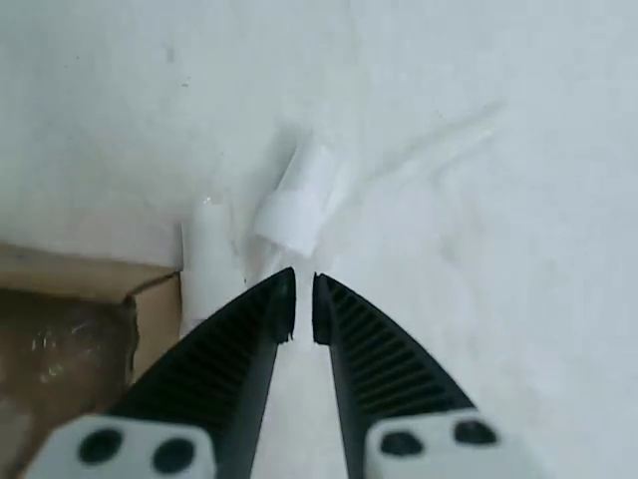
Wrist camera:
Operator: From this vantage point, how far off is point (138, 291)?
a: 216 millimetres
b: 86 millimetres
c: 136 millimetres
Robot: c: 136 millimetres
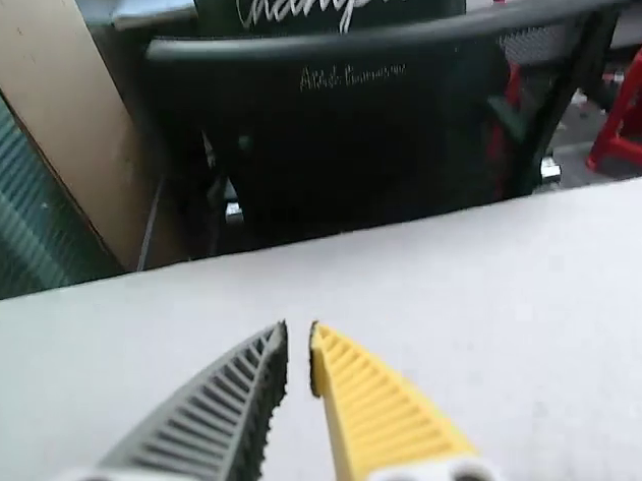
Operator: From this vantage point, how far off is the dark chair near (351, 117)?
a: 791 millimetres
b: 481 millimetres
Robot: b: 481 millimetres
